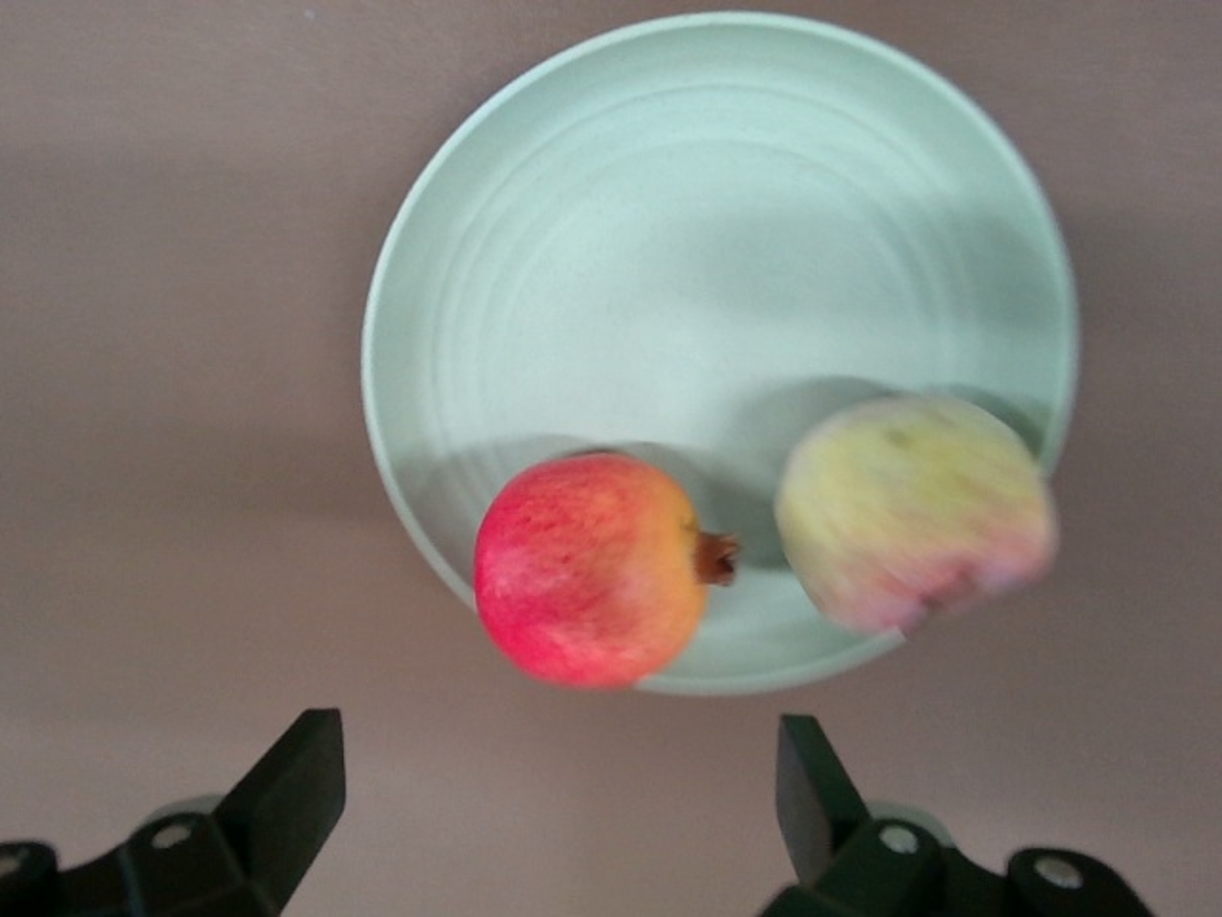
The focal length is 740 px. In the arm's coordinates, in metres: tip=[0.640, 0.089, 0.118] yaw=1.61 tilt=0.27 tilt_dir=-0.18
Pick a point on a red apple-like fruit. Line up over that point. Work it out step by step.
Red apple-like fruit: at (587, 593)
Where the gripper would land: (589, 588)
Gap right in the picture ~ -0.001 m
Gap up in the picture ~ -0.001 m
Picture right, in the arm's axes = (cos(yaw), sin(yaw)) = (cos(1.61), sin(1.61)) = (-0.039, 0.999)
Picture up, in the arm's axes = (-sin(yaw), cos(yaw)) = (-0.999, -0.039)
Move = gap right * picture right + gap up * picture up = -0.001 * (-0.039, 0.999) + (-0.001) * (-0.999, -0.039) = (0.001, -0.001) m
Target = tip + move = (0.640, 0.089) + (0.001, -0.001) = (0.641, 0.088) m
Distance to move = sqrt(0.001**2 + (-0.001)**2) = 0.001 m
Already lined up (within 0.02 m)? 0.001 < 0.02, so yes
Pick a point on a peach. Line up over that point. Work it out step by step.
Peach: at (917, 514)
Where the gripper would land: (589, 588)
Gap right in the picture ~ 0.091 m
Gap up in the picture ~ 0.026 m
Picture right, in the arm's axes = (cos(yaw), sin(yaw)) = (cos(1.61), sin(1.61)) = (-0.039, 0.999)
Picture up, in the arm's axes = (-sin(yaw), cos(yaw)) = (-0.999, -0.039)
Move = gap right * picture right + gap up * picture up = 0.091 * (-0.039, 0.999) + 0.026 * (-0.999, -0.039) = (-0.030, 0.090) m
Target = tip + move = (0.640, 0.089) + (-0.030, 0.090) = (0.610, 0.179) m
Distance to move = sqrt((-0.030)**2 + 0.090**2) = 0.095 m
Already lined up (within 0.02 m)? 0.095 >= 0.02, so no
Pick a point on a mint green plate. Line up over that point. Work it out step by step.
Mint green plate: at (716, 230)
Where the gripper would land: (589, 588)
Gap right in the picture ~ 0.038 m
Gap up in the picture ~ 0.097 m
Picture right, in the arm's axes = (cos(yaw), sin(yaw)) = (cos(1.61), sin(1.61)) = (-0.039, 0.999)
Picture up, in the arm's axes = (-sin(yaw), cos(yaw)) = (-0.999, -0.039)
Move = gap right * picture right + gap up * picture up = 0.038 * (-0.039, 0.999) + 0.097 * (-0.999, -0.039) = (-0.098, 0.034) m
Target = tip + move = (0.640, 0.089) + (-0.098, 0.034) = (0.542, 0.123) m
Distance to move = sqrt((-0.098)**2 + 0.034**2) = 0.104 m
Already lined up (within 0.02 m)? 0.104 >= 0.02, so no
